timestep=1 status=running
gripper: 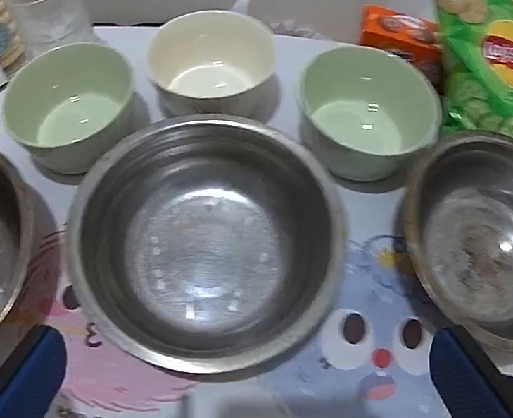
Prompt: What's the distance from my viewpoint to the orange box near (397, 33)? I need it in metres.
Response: roughly 0.380 m

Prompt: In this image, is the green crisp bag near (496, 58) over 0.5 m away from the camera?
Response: nope

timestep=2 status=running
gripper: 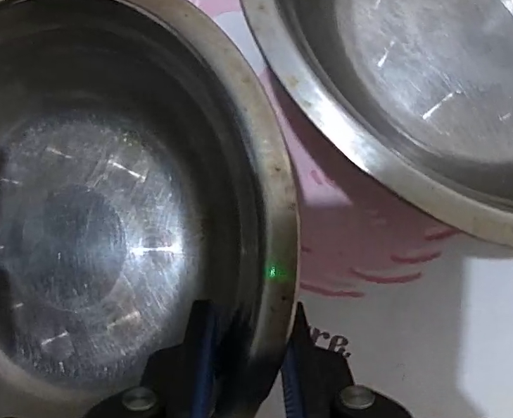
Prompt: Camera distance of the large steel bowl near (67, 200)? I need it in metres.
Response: roughly 0.160 m

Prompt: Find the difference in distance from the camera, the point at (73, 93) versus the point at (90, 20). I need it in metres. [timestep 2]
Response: roughly 0.026 m

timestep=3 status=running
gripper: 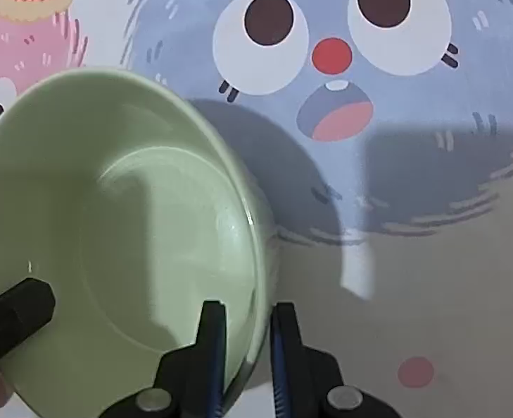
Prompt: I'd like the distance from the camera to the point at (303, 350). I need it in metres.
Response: roughly 0.096 m

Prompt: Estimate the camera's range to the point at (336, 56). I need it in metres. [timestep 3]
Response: roughly 0.153 m

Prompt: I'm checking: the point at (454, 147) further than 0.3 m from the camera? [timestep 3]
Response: nope

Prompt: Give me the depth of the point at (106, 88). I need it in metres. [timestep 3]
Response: roughly 0.124 m

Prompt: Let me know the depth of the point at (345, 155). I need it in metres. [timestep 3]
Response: roughly 0.153 m

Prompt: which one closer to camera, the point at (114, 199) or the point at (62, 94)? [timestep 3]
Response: the point at (62, 94)

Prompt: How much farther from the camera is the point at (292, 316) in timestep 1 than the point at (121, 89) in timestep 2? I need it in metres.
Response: 0.118 m

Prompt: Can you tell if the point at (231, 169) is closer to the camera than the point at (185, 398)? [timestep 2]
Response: nope

